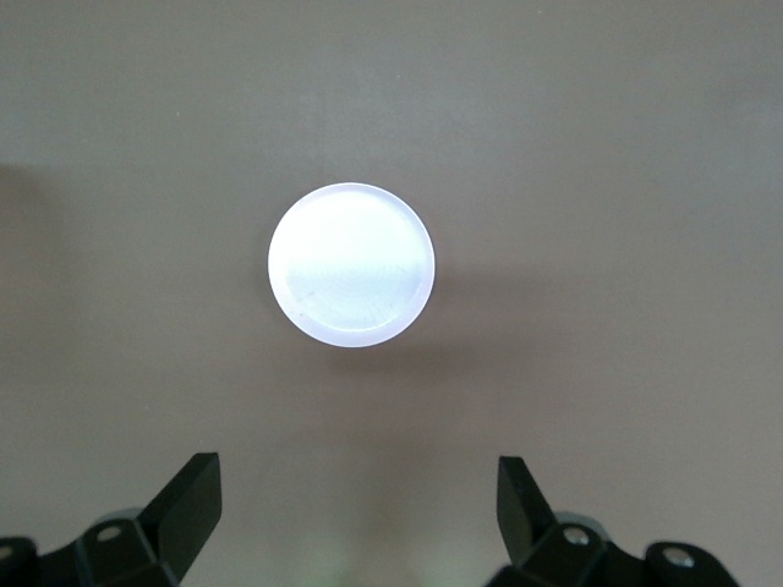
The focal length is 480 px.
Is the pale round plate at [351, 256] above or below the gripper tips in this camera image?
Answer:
above
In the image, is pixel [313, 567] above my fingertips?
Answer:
no
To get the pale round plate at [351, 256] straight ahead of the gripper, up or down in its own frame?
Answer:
up
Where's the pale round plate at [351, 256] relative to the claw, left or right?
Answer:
left
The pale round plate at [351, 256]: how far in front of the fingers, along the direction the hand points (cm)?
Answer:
~38.1 cm
